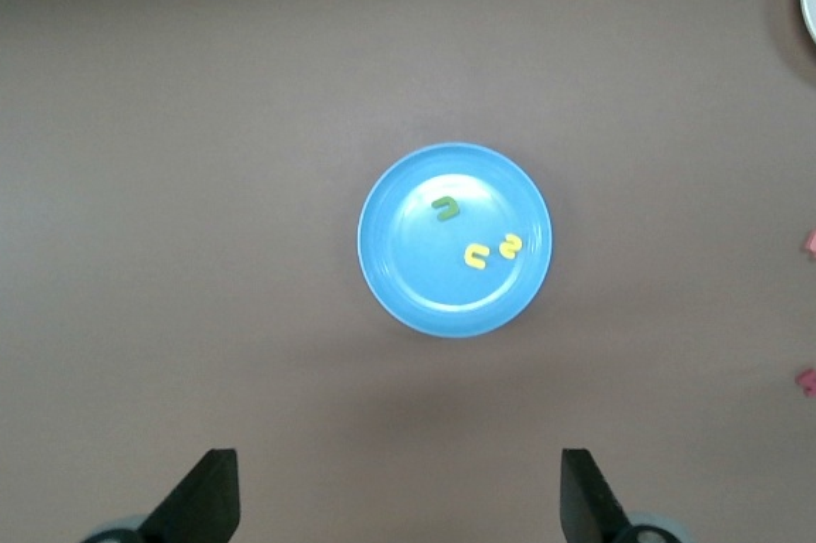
fingertip plane to the blue plate at x=454, y=222: 41 cm
gripper centering move for the blue plate at x=454, y=222: Right: 3 cm, up: 6 cm
